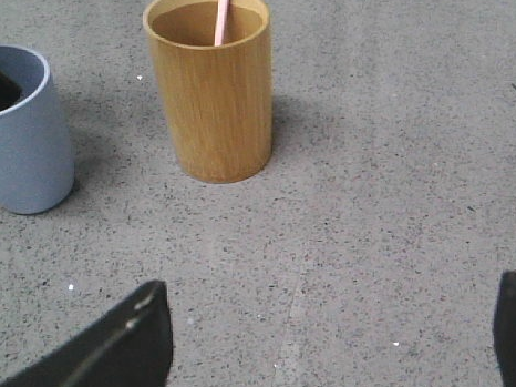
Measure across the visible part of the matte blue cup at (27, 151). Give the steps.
Physical size ≈ 11.5 cm
Edges: (27, 49), (27, 213)
Size in the image = 213 − 49 = 164 px
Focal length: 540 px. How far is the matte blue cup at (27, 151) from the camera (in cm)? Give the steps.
Depth = focal length × physical size / size in the image = 540 × 11.5 / 164 = 37.9 cm
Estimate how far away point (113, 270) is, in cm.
37.3
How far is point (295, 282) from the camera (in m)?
0.375
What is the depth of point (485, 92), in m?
0.535
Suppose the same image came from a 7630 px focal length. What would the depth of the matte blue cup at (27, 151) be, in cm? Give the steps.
Depth = focal length × physical size / size in the image = 7630 × 11.5 / 164 = 535.0 cm
